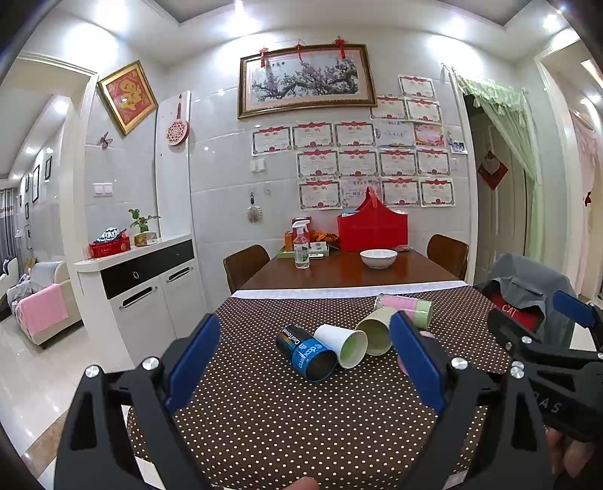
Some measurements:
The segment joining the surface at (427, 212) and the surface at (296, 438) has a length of 1.6 m.
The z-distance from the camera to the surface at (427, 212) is 1.4 m.
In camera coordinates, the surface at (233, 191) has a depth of 1.6 m.
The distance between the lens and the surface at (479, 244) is 2.1 m.
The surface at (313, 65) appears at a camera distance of 1.3 m.
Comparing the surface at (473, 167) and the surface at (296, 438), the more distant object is the surface at (473, 167).
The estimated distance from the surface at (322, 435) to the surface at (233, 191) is 1.6 m.
